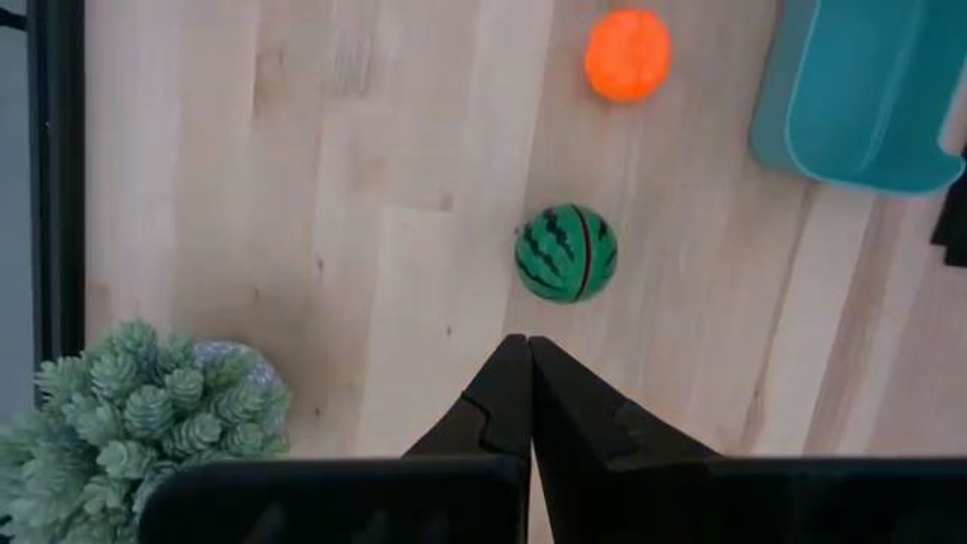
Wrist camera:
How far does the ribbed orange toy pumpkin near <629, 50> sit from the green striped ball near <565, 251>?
5 in

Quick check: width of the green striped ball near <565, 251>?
2 in

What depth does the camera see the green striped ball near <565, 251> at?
11 in

